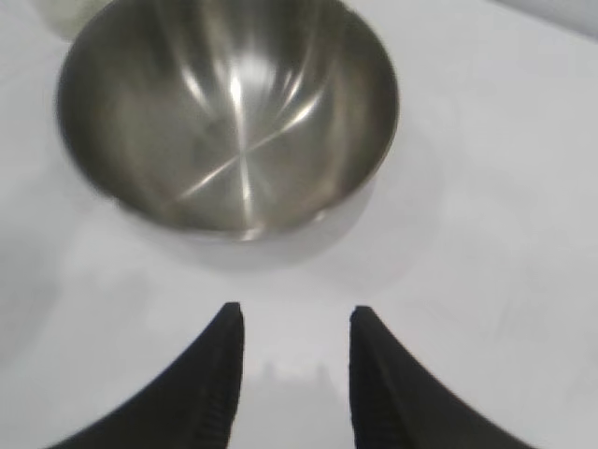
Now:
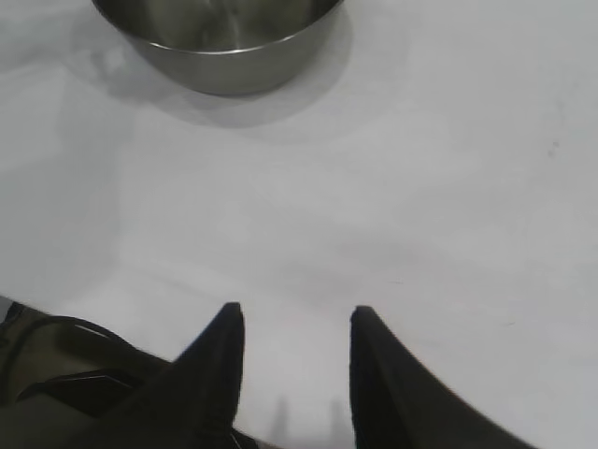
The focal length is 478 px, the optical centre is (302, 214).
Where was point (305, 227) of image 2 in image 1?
[320, 308]
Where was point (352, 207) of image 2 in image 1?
[376, 285]
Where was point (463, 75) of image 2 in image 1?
[526, 114]
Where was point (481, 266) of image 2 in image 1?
[520, 372]
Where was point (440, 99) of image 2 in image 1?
[494, 147]
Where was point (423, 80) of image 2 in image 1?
[476, 119]
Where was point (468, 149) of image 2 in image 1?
[521, 217]
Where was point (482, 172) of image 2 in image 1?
[534, 250]
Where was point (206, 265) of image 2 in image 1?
hidden
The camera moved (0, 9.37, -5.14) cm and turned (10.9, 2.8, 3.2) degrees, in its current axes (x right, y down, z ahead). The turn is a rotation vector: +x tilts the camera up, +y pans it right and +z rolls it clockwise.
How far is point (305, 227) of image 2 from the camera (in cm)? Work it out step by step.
In image 1: (320, 308)
Lens distortion: small
Without the rotation = (320, 308) rotated by (-10.9, -2.8, -3.2) degrees = (305, 407)
Parallax in y = 407 − 227 = 180 px
Pixels from centre = 407 − 214 = 193 px
Depth = (focal length × move down − pixels from centre × move ahead) / parallax = (478 × 9.37 − 193 × (-5.14)) / 180 = (4478.86 − (-992.02)) / 180 = 5470.88 / 180 = 30.4 cm
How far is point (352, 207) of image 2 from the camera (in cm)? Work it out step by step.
In image 1: (376, 285)
Lens distortion: small
Without the rotation = (376, 285) rotated by (-10.9, -2.8, -3.2) degrees = (362, 377)
Parallax in y = 377 − 207 = 170 px
Pixels from centre = 377 − 214 = 163 px
Depth = (focal length × move down − pixels from centre × move ahead) / parallax = (478 × 9.37 − 163 × (-5.14)) / 170 = (4478.86 − (-837.82)) / 170 = 5316.68 / 170 = 31.3 cm
